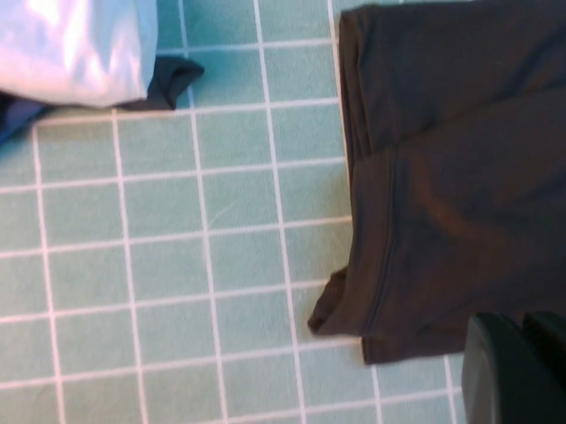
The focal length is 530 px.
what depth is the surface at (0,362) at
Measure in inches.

About 12.8 inches.

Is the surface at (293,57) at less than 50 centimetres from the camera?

Yep.

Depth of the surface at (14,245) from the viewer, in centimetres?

The camera is 32.9 centimetres from the surface at (14,245).

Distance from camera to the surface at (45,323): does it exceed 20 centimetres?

Yep.

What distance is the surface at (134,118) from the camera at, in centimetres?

Around 33.8 centimetres.

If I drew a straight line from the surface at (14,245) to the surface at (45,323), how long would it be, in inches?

The distance is about 2.0 inches.

